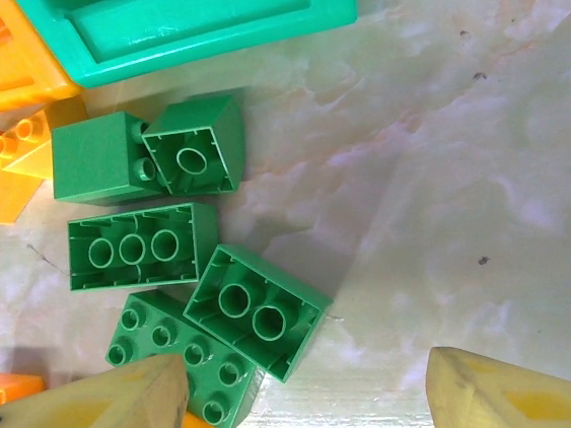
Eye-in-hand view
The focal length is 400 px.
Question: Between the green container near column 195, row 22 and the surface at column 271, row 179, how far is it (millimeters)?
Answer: 68 millimetres

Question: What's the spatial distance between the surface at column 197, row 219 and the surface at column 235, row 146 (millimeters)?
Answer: 35 millimetres

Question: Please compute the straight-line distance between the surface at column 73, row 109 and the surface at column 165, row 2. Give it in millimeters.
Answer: 82 millimetres

